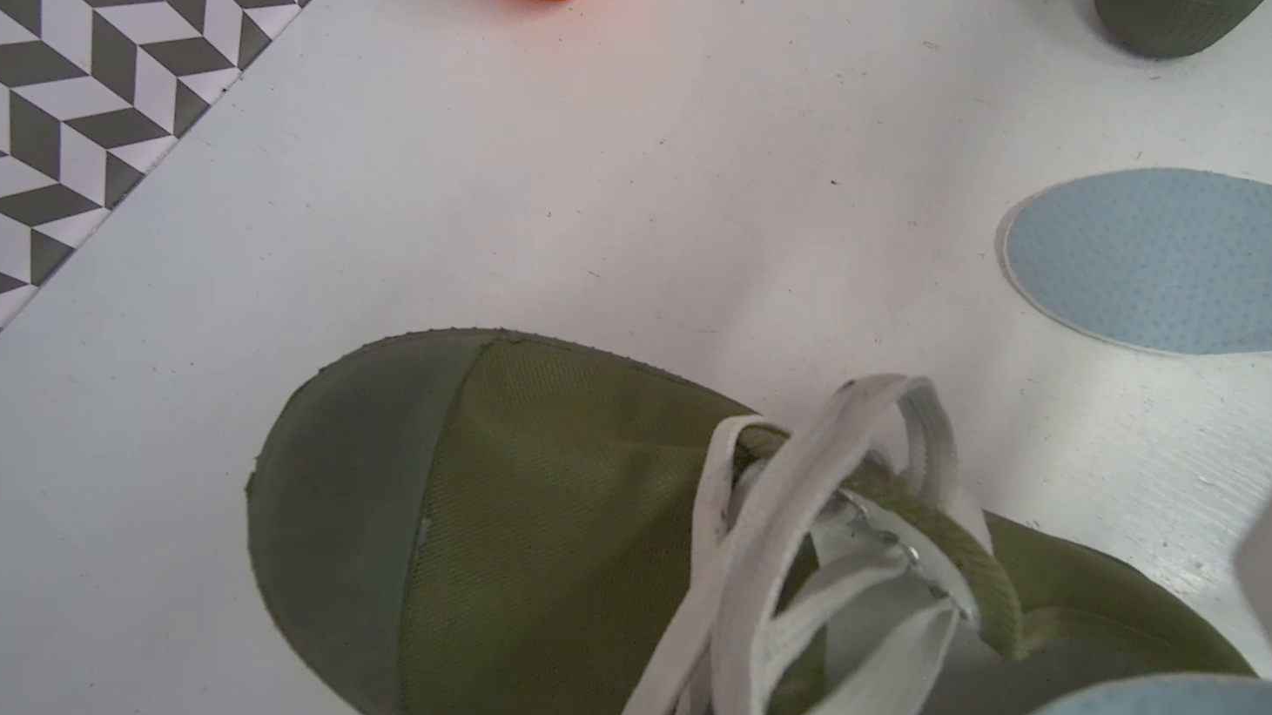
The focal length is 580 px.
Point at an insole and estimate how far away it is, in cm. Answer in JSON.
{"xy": [1184, 262], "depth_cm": 23.6}
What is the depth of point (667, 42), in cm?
29.8
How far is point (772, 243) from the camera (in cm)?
26.2
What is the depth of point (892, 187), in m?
0.27
